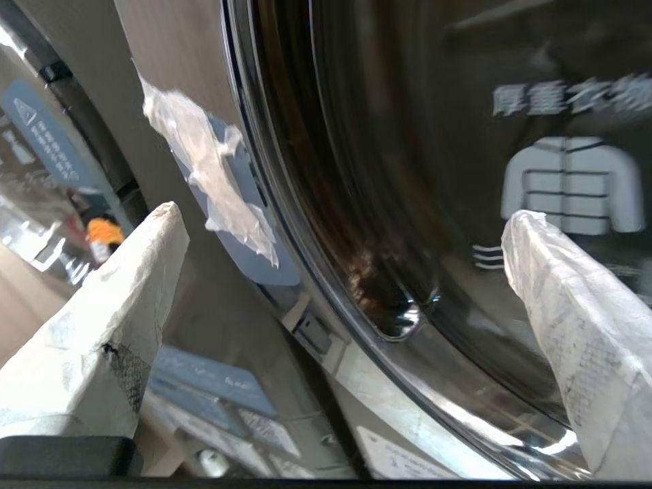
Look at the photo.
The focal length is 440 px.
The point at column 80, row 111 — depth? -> 363 mm
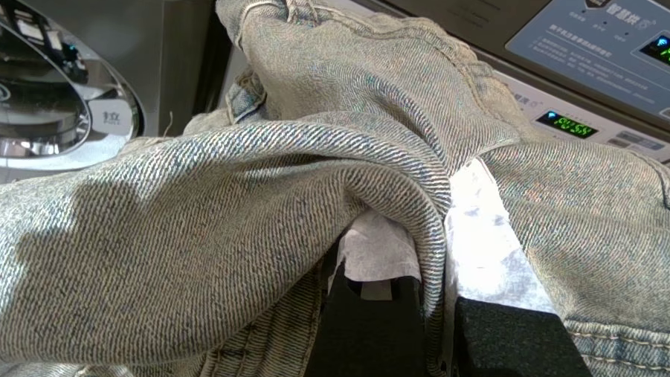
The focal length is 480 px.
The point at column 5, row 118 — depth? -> 768 mm
